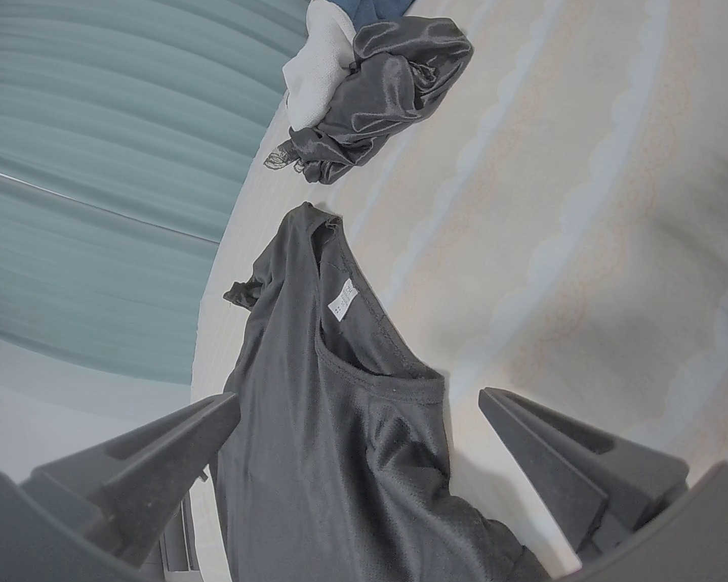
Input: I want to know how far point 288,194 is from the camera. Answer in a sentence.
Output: The range from the camera to point 288,194 is 16.6 in.
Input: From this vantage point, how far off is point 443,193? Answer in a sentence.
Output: Point 443,193 has a depth from the camera of 6.3 in.
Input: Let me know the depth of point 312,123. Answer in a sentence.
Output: Along the camera's viewing axis, point 312,123 is 10.6 in out.
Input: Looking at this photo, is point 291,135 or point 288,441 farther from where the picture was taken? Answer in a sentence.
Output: Checking point 291,135 against point 288,441, the farther from the camera turns out to be point 291,135.
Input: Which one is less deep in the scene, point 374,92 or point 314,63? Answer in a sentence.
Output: Depth-wise, of point 374,92 and point 314,63, the nearer is point 374,92.
